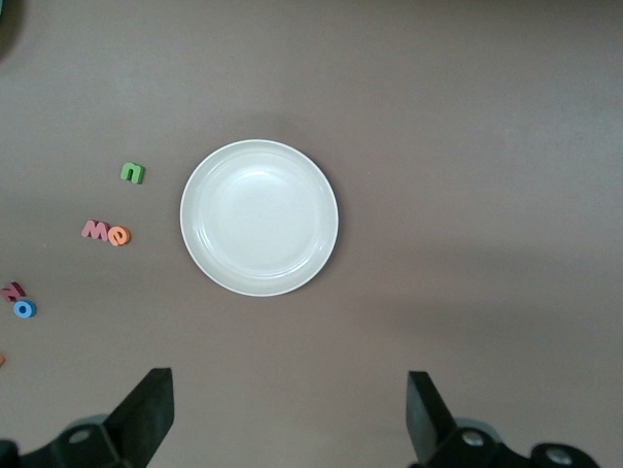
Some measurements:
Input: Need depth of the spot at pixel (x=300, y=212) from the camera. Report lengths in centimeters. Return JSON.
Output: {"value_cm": 51.5}
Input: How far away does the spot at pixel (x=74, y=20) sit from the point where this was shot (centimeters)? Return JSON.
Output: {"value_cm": 49.2}
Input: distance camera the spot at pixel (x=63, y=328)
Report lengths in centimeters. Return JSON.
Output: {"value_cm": 57.2}
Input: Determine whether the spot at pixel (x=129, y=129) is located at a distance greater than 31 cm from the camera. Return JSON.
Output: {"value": true}
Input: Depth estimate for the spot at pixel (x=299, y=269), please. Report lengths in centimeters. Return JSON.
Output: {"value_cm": 52.4}
